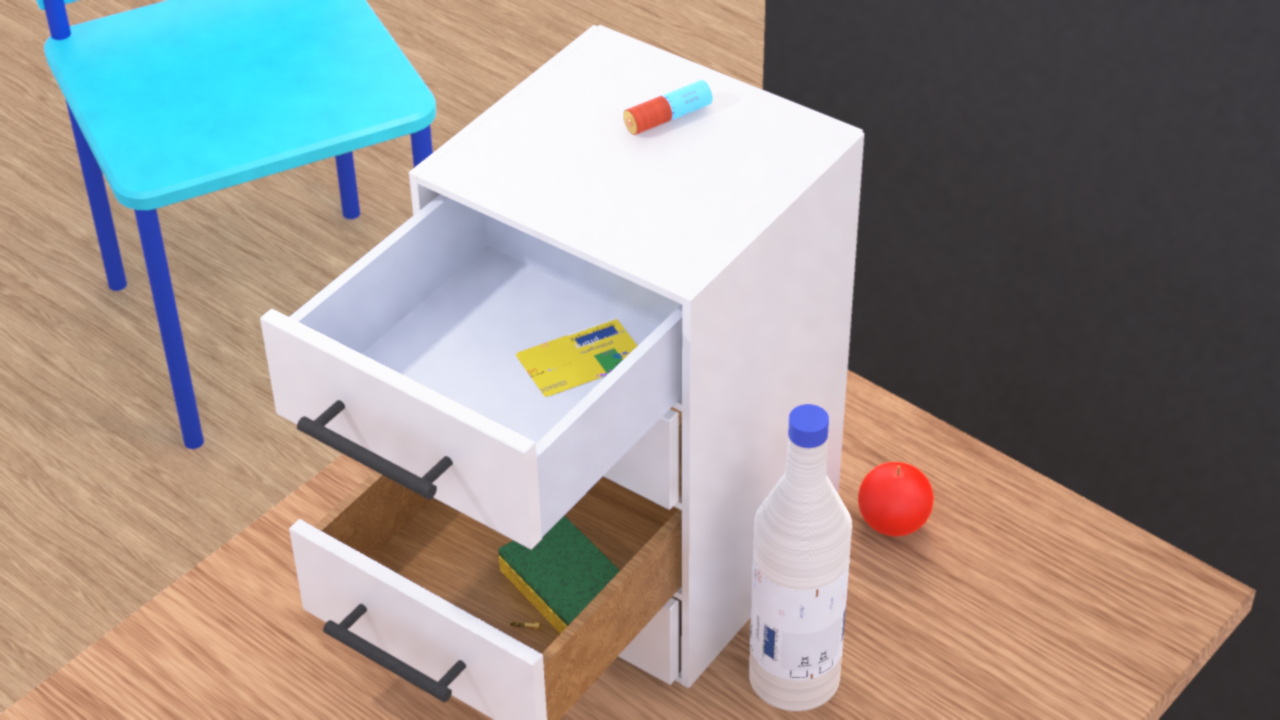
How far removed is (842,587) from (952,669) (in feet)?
0.554

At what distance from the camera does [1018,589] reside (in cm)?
192.7

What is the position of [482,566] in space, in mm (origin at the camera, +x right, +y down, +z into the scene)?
(-127, 167, 1799)

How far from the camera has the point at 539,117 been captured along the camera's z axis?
1719 millimetres

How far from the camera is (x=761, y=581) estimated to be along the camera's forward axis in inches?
68.91

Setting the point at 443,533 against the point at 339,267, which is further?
the point at 339,267

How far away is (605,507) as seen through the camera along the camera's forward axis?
184.6 centimetres

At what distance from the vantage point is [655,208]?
163.5 cm

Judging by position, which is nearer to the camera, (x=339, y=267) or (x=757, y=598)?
(x=757, y=598)

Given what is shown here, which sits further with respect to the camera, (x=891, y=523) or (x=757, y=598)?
(x=891, y=523)

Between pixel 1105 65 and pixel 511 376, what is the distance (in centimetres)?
71.7

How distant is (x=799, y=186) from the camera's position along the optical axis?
1.652 m

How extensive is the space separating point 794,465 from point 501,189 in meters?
0.302

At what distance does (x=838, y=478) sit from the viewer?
76.91 inches

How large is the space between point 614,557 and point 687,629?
83 millimetres

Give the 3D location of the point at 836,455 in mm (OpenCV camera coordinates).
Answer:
(170, 83, 1926)

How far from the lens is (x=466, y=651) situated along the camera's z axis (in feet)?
5.418
